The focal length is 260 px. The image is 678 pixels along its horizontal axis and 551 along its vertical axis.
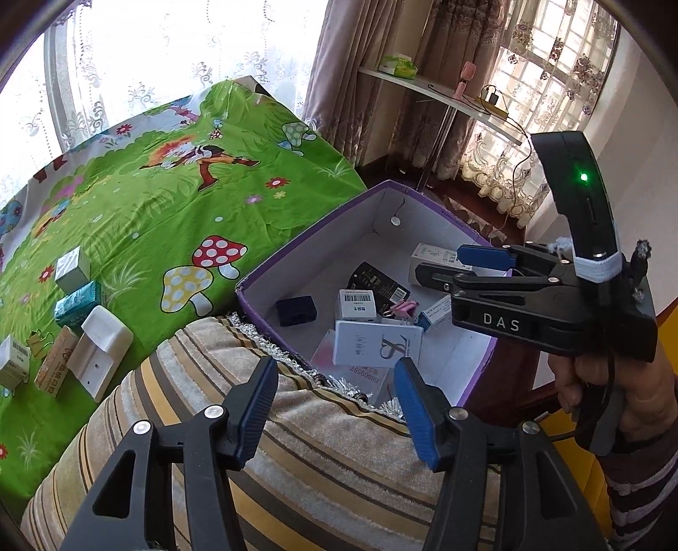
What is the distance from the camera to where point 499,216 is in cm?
145.0

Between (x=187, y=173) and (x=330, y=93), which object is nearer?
(x=187, y=173)

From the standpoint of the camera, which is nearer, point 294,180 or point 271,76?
point 294,180

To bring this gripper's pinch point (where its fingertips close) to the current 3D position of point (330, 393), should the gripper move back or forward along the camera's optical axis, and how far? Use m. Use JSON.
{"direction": "forward", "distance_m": 0.026}

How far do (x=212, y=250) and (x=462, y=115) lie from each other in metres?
1.585

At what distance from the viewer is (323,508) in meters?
0.084

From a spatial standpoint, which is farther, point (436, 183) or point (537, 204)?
point (436, 183)

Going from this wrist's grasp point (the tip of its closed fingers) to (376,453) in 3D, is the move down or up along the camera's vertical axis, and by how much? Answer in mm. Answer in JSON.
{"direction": "down", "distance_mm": 43}

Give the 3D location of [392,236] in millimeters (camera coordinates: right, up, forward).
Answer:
(104, 103, 457)

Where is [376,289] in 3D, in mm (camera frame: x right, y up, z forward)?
(58, 6, 357)

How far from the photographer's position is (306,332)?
0.345 m

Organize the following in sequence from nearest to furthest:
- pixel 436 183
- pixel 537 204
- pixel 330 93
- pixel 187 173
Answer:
pixel 187 173 < pixel 330 93 < pixel 537 204 < pixel 436 183

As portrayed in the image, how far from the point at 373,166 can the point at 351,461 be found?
5.467 ft

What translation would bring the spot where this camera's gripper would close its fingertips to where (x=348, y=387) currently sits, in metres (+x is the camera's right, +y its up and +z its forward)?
(0.011, -0.037, 0.062)

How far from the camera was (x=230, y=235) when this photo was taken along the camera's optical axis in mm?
285

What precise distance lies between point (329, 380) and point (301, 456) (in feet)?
0.311

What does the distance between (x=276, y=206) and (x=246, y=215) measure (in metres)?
0.041

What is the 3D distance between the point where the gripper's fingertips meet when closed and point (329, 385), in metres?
0.062

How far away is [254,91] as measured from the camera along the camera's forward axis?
15.06 inches

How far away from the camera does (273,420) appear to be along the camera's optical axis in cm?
12.4

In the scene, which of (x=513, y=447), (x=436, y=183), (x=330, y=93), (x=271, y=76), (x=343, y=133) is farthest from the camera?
(x=436, y=183)

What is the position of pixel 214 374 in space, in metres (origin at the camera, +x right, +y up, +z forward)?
(-0.075, -0.051, 0.146)

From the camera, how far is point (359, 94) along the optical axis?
878 mm

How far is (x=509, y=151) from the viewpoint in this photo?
1.139 meters

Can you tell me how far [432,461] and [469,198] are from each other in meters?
1.861

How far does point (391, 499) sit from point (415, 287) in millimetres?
355

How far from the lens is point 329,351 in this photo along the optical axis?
0.985ft
